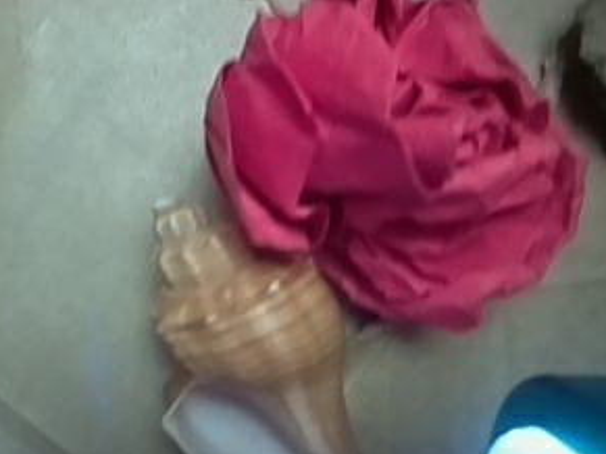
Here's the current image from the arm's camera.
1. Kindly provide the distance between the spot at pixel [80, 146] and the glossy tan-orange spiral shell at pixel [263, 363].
Roughly 5.6 centimetres in a straight line.
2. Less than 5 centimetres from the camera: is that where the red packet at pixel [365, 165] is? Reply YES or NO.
I can't find the red packet in this picture.
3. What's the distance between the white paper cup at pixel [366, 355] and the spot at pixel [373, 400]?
There isn't a white paper cup in this view.
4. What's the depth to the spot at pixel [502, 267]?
11.6 centimetres.
